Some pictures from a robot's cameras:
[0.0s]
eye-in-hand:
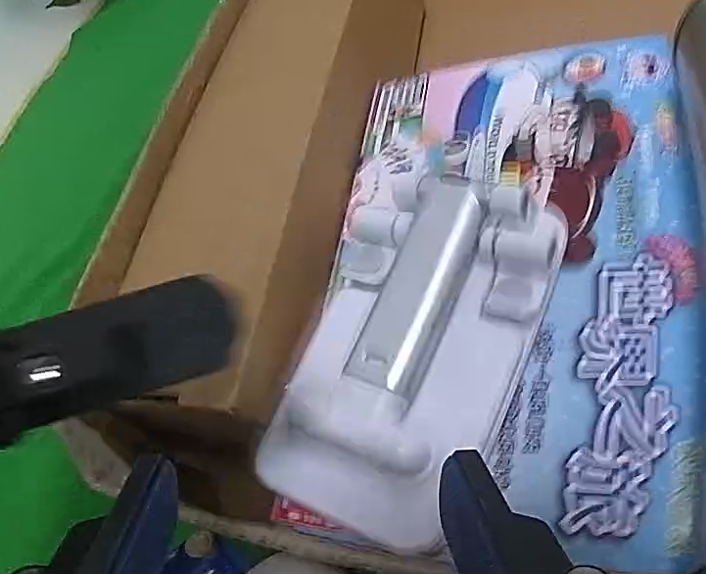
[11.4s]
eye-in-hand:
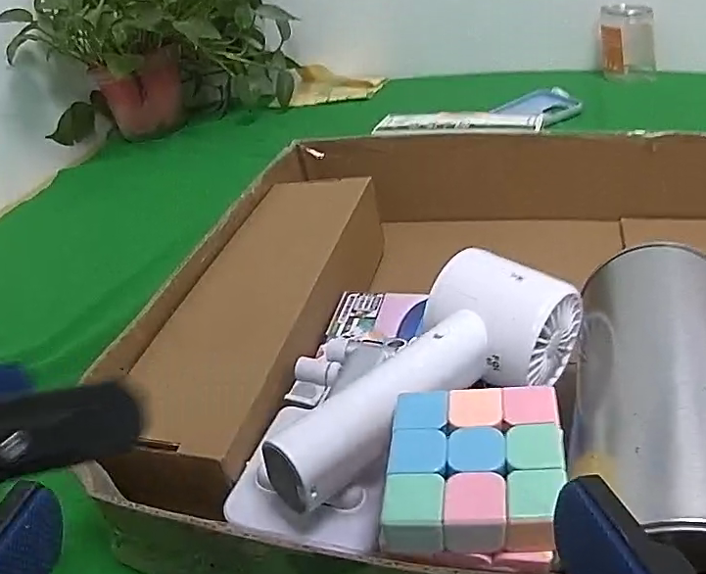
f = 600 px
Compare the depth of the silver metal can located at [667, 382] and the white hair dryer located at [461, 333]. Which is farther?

white hair dryer

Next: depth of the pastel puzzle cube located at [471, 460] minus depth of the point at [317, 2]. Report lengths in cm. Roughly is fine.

-74

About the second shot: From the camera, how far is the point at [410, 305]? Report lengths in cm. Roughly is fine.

35

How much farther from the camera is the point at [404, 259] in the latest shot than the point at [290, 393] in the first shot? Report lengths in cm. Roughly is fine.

28

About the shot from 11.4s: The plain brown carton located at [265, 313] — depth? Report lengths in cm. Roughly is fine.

32

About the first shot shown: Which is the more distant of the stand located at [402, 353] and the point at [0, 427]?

stand located at [402, 353]

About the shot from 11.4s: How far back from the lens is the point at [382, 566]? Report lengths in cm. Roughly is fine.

19

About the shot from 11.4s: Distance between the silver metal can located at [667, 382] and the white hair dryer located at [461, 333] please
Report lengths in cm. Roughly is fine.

9

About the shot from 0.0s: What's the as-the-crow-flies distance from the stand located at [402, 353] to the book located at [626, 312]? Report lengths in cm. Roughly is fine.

7

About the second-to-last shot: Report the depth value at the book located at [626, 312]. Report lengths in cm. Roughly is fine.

16

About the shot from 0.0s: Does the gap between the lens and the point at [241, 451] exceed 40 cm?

no

